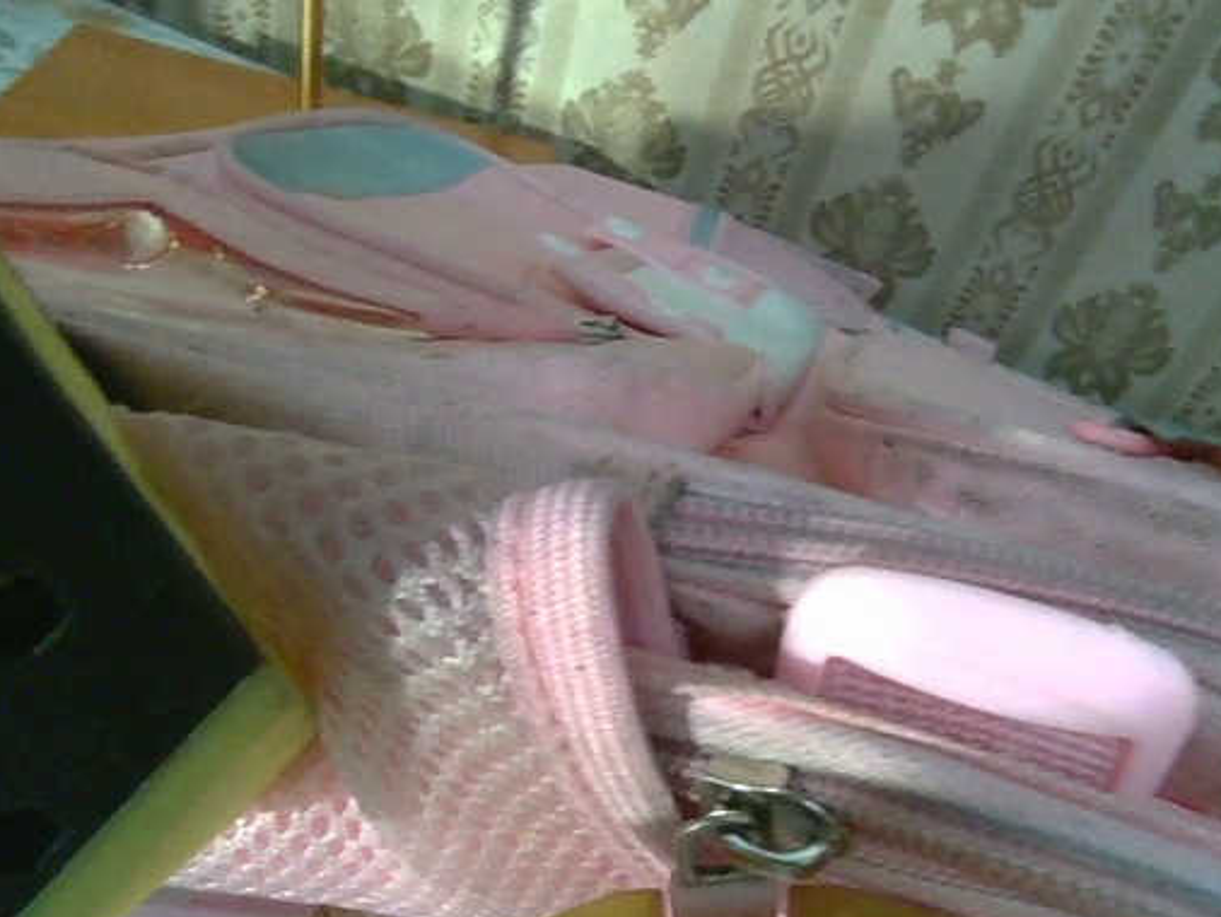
### With scissors working down from the picture's top, which of the metal slider or the smooth pink block at (988, 676) do they reach first?
the smooth pink block

### If the smooth pink block at (988, 676) tows the metal slider behind it, which way is the pair heading in the image, right or left?
right

### If a zoomed-in crop is centered on the metal slider and I want it on the smooth pink block at (988, 676) instead, which way do I slide the crop, left or right?
right

### After rotating the image 180 degrees, would the metal slider be shown lower than the smooth pink block at (988, 676)?
no

